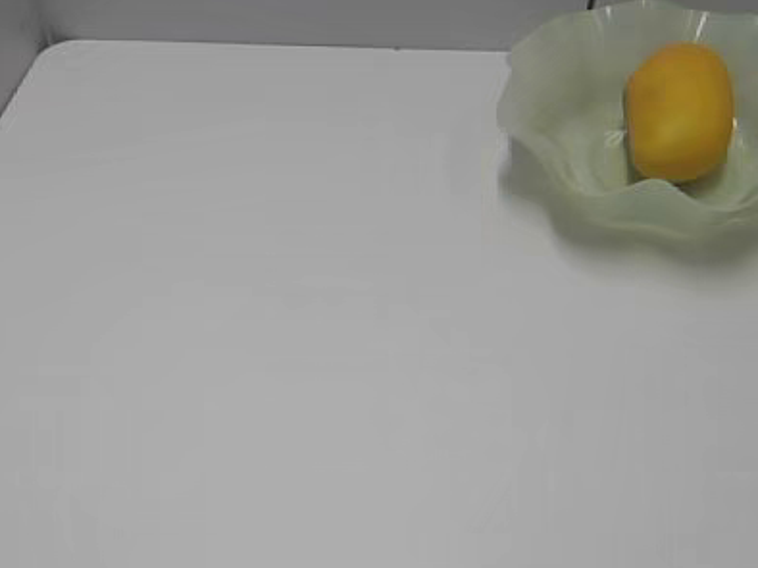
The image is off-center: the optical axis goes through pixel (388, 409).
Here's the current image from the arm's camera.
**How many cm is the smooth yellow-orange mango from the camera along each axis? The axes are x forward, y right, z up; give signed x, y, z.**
(55.1, 16.7, 17.8)

